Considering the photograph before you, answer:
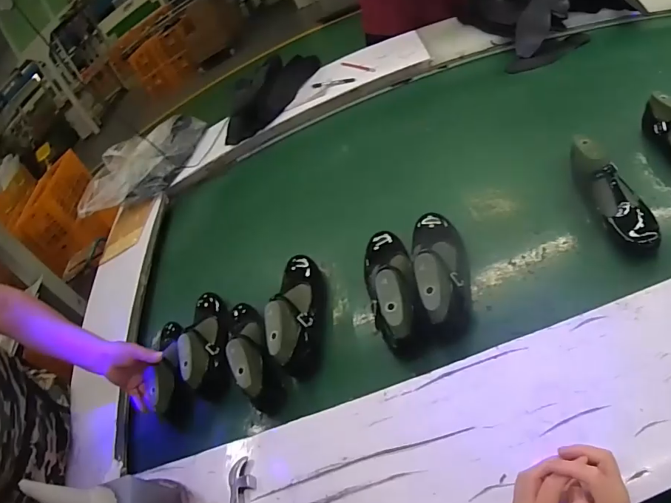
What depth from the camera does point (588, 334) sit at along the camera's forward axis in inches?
18.75

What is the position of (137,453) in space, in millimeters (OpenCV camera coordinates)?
(-429, 362, 784)

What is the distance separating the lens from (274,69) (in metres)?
1.330

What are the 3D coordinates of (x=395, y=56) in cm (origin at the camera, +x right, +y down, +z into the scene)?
(13.1, -55.9, 121.7)

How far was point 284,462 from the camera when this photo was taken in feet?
1.891

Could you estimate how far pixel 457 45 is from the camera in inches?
44.26

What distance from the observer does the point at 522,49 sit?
1.033m

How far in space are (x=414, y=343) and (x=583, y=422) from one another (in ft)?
0.932

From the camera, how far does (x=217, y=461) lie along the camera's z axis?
2.105 feet

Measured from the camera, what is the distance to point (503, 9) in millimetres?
1120

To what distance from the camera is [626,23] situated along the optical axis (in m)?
0.968

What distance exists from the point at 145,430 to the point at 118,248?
0.685m

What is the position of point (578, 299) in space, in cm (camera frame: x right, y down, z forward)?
(33.8, 6.5, 56.7)

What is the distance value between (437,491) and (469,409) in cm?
10.8

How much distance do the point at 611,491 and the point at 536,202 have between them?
513 millimetres

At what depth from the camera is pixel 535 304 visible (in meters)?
0.602
